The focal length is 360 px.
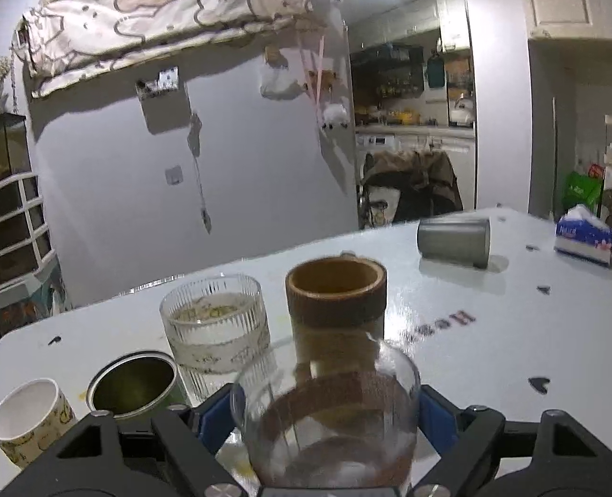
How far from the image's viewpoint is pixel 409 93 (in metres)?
3.023

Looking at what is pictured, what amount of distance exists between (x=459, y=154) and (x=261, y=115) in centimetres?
151.2

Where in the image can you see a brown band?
(338, 310)

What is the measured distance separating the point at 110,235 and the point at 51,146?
1.250 feet

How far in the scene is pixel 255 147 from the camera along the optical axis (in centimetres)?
116.8

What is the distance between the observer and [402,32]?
232.7cm

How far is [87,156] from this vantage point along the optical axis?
3.146ft

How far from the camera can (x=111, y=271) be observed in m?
1.088

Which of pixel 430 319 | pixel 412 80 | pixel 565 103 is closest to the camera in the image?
pixel 430 319

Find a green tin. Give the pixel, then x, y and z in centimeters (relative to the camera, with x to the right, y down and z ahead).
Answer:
[134, 386], at (-13.4, 10.0, 23.5)

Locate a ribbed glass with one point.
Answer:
(215, 321)

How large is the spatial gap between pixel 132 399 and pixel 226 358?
0.318 ft

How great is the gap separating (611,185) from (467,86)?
120.1 cm

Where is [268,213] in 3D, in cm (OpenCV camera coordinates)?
(-13.1, -12.6, 124.9)

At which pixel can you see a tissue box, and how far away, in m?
(585, 239), 0.483 m

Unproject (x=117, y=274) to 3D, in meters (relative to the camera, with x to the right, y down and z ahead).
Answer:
(-0.647, 0.068, 1.099)

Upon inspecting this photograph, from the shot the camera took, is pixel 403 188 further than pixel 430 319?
Yes

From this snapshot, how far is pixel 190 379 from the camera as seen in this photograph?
0.724 feet

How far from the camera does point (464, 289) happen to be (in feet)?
1.461

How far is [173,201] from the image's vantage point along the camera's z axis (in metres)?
1.117

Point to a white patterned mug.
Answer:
[29,417]

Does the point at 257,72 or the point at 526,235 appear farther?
the point at 257,72
